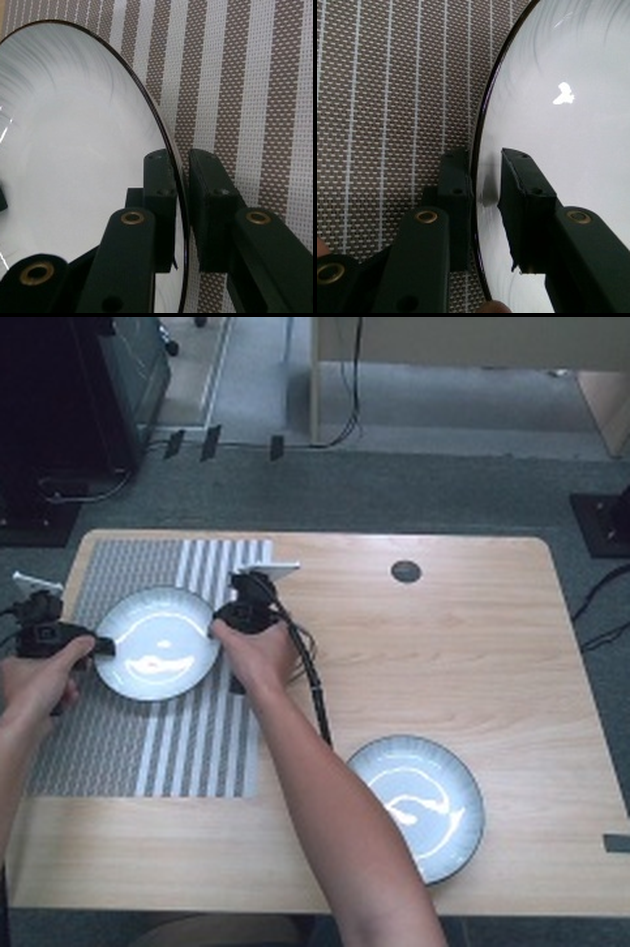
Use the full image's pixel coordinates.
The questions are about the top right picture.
Question: From where this photo was taken, how far away is the point at column 548, row 152? Report lengths in inches.
Answer: ~5.1 inches

Question: What is the distance between the camera and the plate at column 605, row 131? Report lengths in inches.
Answer: ~6.1 inches

Question: Is the point at column 424, row 105 less than 2.2 inches from the camera?
Answer: no

Question: Find the distance between the point at column 322, row 81 and the camera. Report lengths in inches.
Answer: ~4.0 inches

Question: What distance is the point at column 553, row 17 from the camera at? Report lengths in inches.
Answer: ~4.4 inches

Question: Length of the straight line joining the plate at column 605, row 131 and the point at column 424, row 105? Report lengths in inches.
Answer: ~3.9 inches

Question: How far is the point at column 504, row 108 from me, looking through this camera? Report lengths in inches.
Answer: ~4.4 inches

